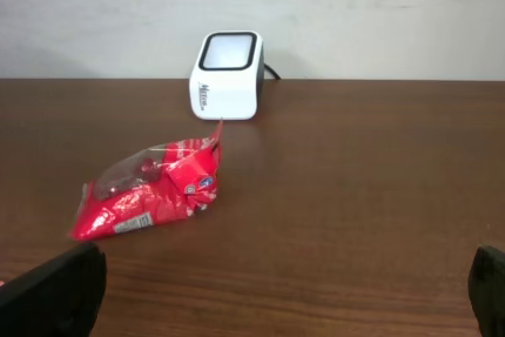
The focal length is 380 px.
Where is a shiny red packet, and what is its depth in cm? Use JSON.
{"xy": [160, 186], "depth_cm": 33.7}
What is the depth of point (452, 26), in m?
0.57
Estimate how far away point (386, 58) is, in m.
0.60
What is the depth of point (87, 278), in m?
0.09
